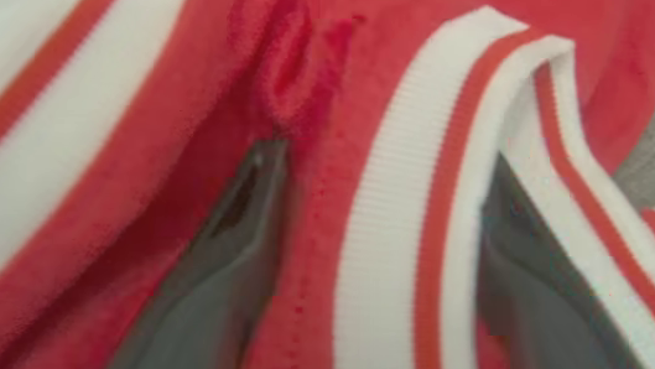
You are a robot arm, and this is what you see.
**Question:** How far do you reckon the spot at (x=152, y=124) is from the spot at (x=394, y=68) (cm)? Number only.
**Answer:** 3.8

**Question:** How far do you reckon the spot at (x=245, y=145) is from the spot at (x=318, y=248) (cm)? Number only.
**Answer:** 2.4

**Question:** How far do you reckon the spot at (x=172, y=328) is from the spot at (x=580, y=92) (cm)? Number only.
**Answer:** 8.7

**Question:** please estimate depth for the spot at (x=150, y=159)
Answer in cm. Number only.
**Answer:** 9.2

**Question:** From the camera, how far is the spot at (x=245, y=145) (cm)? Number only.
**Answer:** 10.3

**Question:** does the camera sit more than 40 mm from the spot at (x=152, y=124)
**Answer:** Yes.

